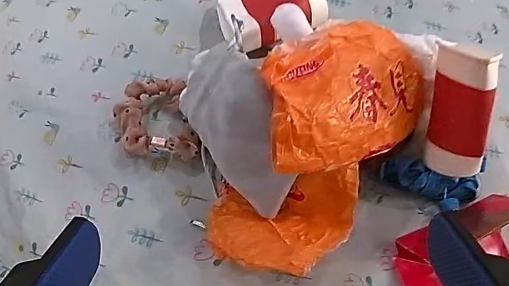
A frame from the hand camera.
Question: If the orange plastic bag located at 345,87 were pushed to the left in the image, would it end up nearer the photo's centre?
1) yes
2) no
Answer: 1

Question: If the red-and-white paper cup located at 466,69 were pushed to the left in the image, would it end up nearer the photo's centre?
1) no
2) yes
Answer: 2

